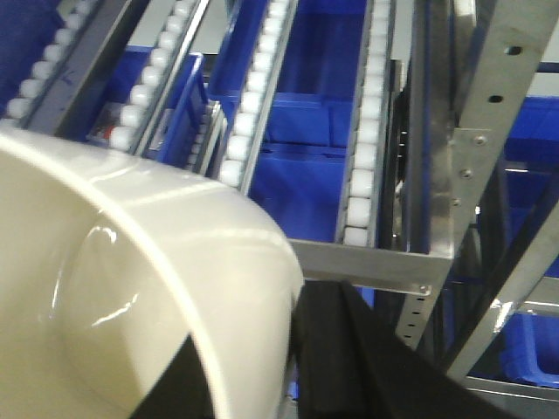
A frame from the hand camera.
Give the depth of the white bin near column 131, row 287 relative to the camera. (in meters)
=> About 0.162 m
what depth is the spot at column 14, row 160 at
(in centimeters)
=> About 12.9 cm
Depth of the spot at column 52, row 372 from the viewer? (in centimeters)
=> About 15.3 cm
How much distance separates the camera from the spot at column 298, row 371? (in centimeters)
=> About 9.4 cm
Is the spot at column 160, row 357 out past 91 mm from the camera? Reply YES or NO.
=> YES
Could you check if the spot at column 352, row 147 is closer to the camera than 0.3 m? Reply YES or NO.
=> NO
